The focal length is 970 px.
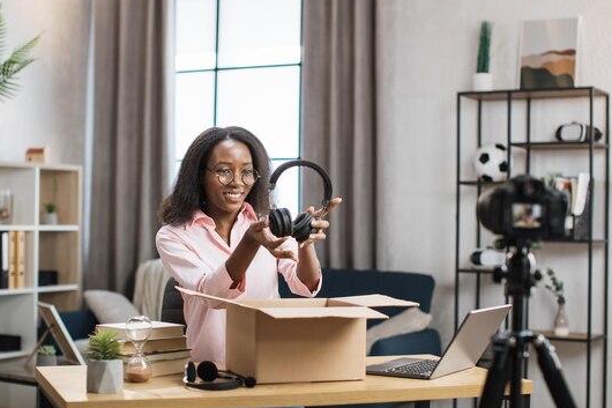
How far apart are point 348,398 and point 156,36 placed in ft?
13.2

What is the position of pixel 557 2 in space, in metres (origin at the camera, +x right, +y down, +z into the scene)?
(1.24, -0.99, 4.78)

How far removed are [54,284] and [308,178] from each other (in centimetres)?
153

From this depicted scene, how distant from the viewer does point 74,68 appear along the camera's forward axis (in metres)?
5.87

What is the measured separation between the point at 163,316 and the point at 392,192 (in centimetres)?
258

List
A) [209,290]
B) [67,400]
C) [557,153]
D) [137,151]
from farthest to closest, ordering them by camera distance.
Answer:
[137,151] → [557,153] → [209,290] → [67,400]

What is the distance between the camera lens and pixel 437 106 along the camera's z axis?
505 centimetres

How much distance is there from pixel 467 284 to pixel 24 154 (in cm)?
258

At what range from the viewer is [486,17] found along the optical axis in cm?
494

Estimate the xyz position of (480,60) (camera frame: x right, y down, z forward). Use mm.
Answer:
(866, -709, 4807)

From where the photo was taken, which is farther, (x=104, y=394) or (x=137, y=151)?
(x=137, y=151)

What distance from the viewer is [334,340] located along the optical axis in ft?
7.01

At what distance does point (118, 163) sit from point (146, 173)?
22 cm

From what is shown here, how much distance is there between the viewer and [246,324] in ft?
6.99

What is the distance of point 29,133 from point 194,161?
316 centimetres

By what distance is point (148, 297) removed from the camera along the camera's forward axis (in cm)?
529

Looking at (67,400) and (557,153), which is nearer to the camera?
(67,400)

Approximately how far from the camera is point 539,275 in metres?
1.80

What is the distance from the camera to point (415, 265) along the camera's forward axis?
509 centimetres

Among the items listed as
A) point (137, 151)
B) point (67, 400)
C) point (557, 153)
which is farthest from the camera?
point (137, 151)

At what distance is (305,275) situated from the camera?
2.61 metres

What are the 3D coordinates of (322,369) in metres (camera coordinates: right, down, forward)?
(0.04, 0.36, 2.13)

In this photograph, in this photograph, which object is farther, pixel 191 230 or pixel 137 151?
pixel 137 151
